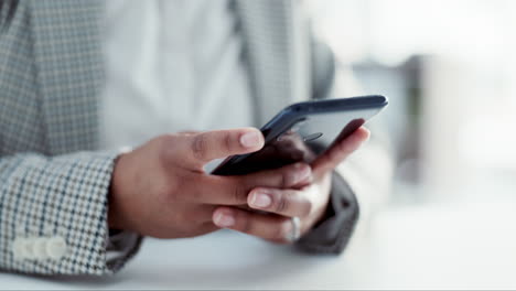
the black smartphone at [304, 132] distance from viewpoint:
22.3 inches
